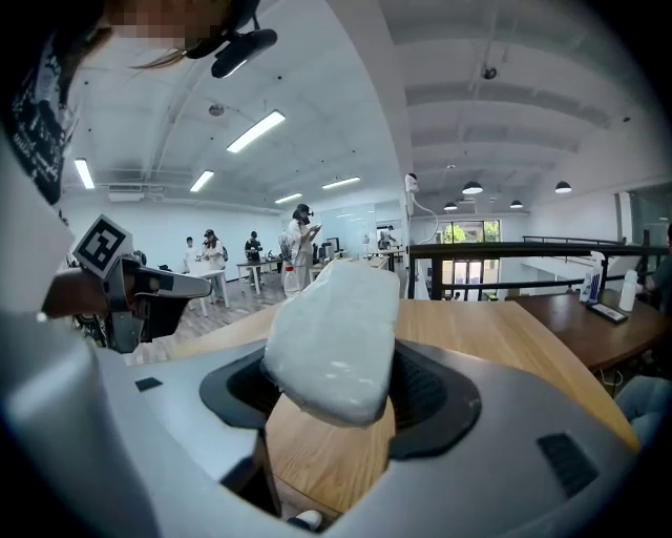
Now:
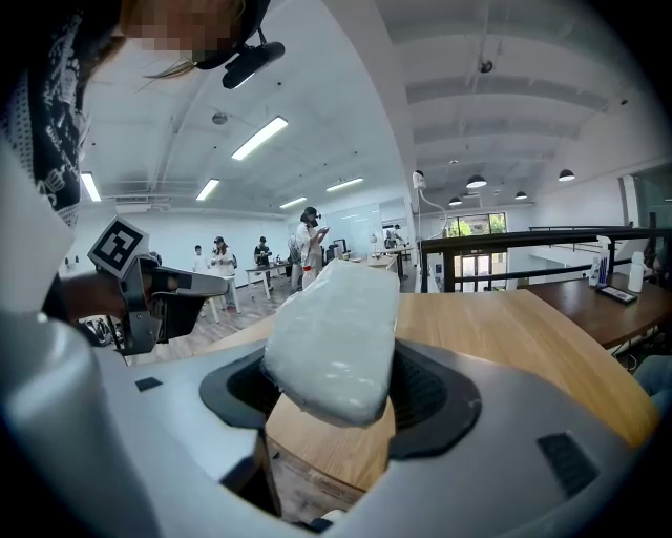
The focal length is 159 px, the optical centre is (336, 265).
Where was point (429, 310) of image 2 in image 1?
[414, 318]
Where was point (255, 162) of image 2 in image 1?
[251, 155]
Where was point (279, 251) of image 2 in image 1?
[271, 247]
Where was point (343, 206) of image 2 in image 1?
[339, 204]
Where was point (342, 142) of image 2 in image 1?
[341, 140]
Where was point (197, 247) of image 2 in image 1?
[189, 239]
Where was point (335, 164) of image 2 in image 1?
[332, 162]
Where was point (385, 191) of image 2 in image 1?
[381, 192]
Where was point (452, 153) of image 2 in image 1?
[449, 158]
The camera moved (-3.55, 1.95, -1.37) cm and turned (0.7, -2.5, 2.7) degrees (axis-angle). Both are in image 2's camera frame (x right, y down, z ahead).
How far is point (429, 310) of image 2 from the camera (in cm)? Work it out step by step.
Match in image 1: (414, 318)
Lens distortion: too large to triangulate
Estimated depth ≈ 56.0 cm
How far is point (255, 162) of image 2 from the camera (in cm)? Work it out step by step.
Match in image 1: (251, 155)
Lens distortion: too large to triangulate
Estimated depth ≈ 363.8 cm
